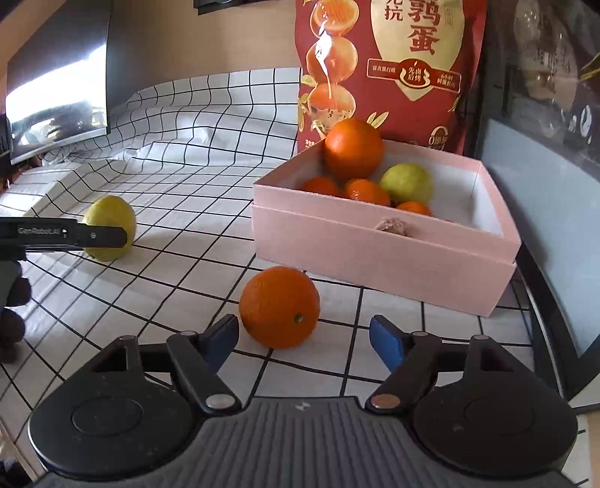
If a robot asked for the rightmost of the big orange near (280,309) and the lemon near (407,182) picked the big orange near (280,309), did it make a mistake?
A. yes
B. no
A. yes

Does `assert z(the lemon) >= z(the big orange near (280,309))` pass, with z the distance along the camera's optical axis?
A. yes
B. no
A. yes

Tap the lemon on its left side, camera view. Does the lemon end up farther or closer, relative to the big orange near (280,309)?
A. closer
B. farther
B. farther

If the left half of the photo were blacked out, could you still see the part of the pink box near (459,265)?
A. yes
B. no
A. yes

